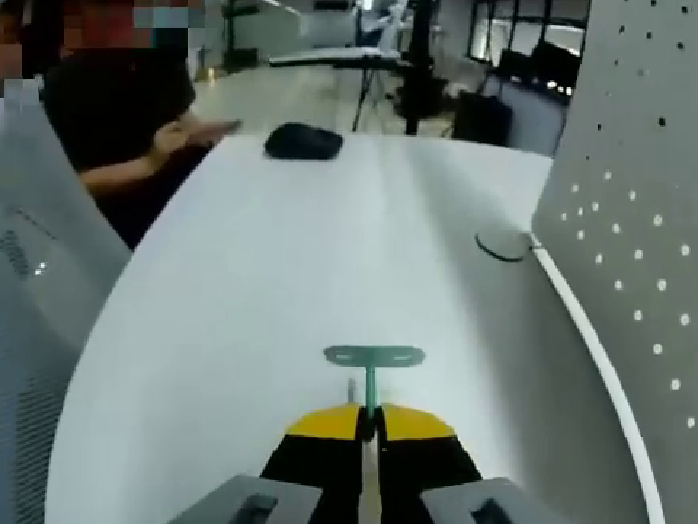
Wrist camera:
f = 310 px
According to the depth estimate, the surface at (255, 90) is 146.7 inches from the camera.
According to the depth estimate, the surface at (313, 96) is 136.7 inches from the camera.
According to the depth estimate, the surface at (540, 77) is 72.3 inches from the camera.
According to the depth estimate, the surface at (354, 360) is 5.3 inches from the camera.
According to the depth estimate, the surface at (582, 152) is 6.5 inches from the camera.
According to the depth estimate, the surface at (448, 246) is 9.4 inches from the camera.
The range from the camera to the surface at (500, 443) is 4.8 inches.
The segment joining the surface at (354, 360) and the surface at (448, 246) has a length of 5.6 inches.
